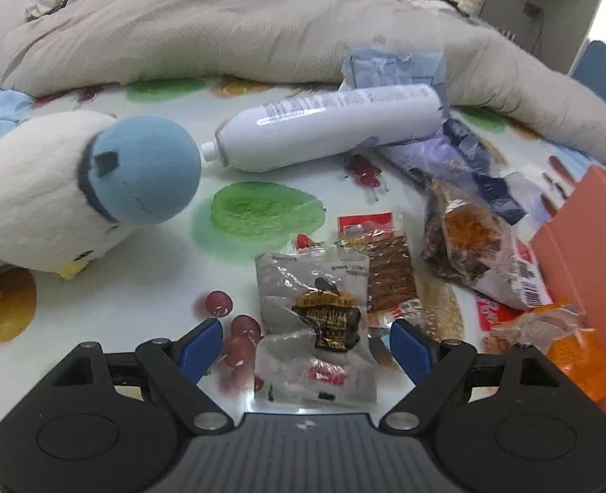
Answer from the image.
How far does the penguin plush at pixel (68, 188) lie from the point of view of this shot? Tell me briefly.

The camera is 133 mm from the penguin plush at pixel (68, 188).

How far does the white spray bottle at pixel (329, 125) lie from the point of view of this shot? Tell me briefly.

The camera is 262 mm from the white spray bottle at pixel (329, 125).

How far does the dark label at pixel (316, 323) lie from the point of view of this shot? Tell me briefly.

The camera is 171 mm from the dark label at pixel (316, 323).

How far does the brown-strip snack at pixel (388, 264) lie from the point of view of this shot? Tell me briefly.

The camera is 230 mm from the brown-strip snack at pixel (388, 264).

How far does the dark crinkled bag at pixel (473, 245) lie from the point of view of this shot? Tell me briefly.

The camera is 229 mm from the dark crinkled bag at pixel (473, 245).

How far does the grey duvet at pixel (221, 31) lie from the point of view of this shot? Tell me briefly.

The camera is 333 mm from the grey duvet at pixel (221, 31).

